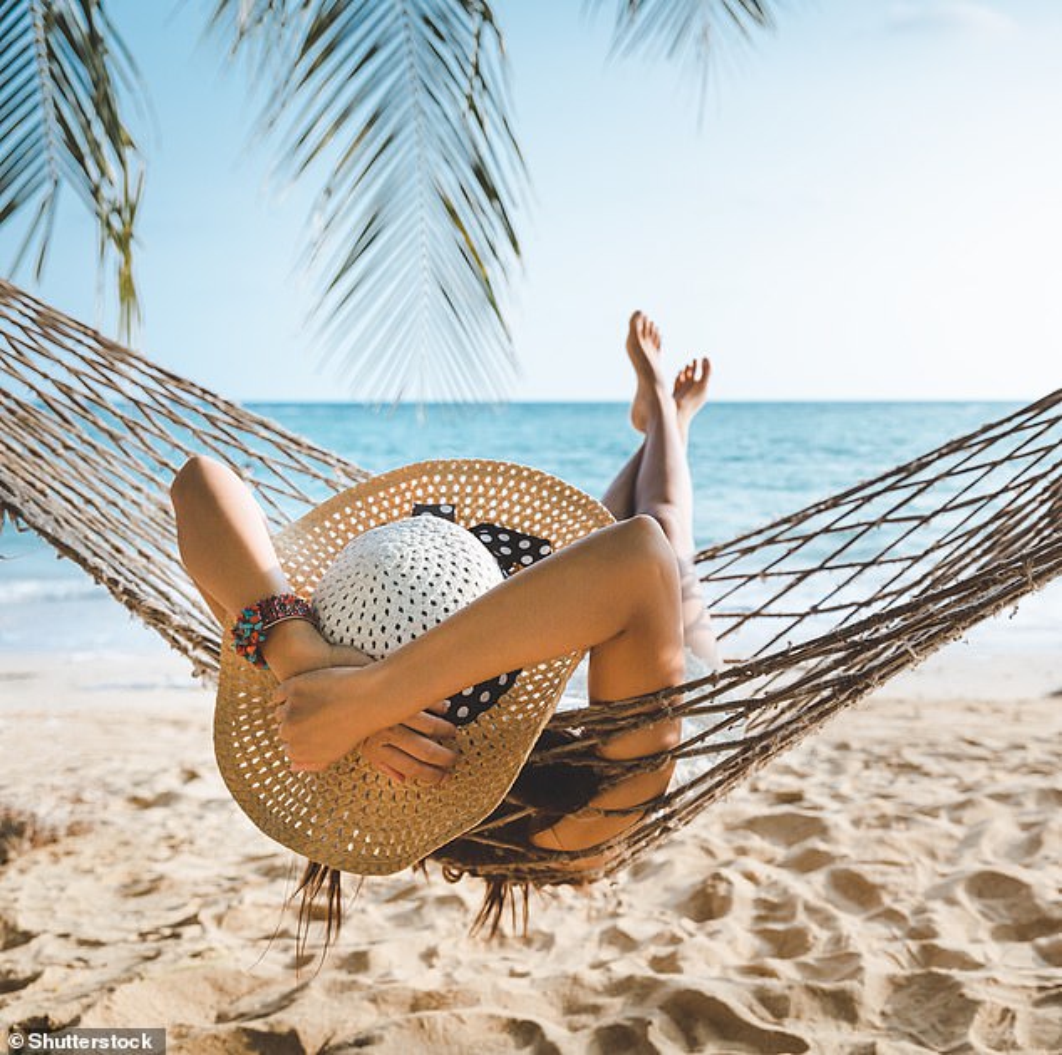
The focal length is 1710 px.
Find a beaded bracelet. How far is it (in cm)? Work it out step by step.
Pixel: (267, 620)
Edges: (233, 648), (302, 598)
Size in pixels = √((302 − 233)² + (648 − 598)²) = 85 px
Actual size ≈ 7.7 cm
Distance = focal length × actual size / size in pixels = 1710 × 7.7 / 85 = 154.9 cm
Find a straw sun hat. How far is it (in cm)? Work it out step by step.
Pixel: (379, 610)
Edges: (312, 858), (489, 463)
Size in pixels = √((489 − 312)² + (858 − 463)²) = 433 px
Actual size ≈ 40.0 cm
Distance = focal length × actual size / size in pixels = 1710 × 40.0 / 433 = 158.0 cm
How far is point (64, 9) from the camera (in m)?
1.66
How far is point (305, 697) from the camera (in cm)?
148.1
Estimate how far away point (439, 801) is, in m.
1.52
